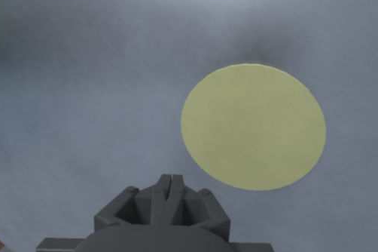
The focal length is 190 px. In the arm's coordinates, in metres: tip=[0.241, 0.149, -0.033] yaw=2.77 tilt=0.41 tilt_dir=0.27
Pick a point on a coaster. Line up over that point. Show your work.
Coaster: at (253, 127)
Spot straight below the gripper: (191, 155)
Gap right in the image: about 0.045 m
Gap up in the image: about 0.040 m
Image right, in the arm's axes = (cos(yaw), sin(yaw)) = (cos(2.77), sin(2.77)) = (-0.932, 0.363)
Image up, in the arm's axes = (-sin(yaw), cos(yaw)) = (-0.363, -0.932)
Move = gap right * image right + gap up * image up = 0.045 * (-0.932, 0.363) + 0.040 * (-0.363, -0.932) = (-0.056, -0.021) m
Target = tip + move = (0.241, 0.149) + (-0.056, -0.021) = (0.185, 0.128) m
Distance to move = sqrt((-0.056)^2 + (-0.021)^2) = 0.060 m
Lined up to begin with (within 0.02 m)? 0.060 >= 0.02, so no
